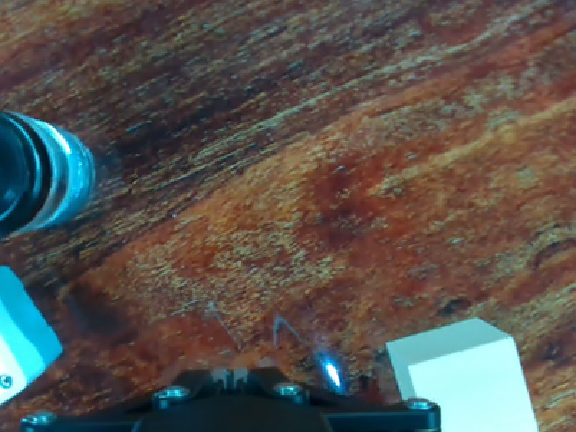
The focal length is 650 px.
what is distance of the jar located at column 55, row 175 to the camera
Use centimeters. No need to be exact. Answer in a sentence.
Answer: The depth is 32 centimeters.
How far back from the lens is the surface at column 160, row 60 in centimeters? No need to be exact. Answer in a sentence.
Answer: The depth is 41 centimeters.
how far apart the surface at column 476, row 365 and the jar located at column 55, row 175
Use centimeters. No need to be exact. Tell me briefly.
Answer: Estimated: 25 centimeters.
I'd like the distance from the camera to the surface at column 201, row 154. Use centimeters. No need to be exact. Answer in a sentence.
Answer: The depth is 41 centimeters.
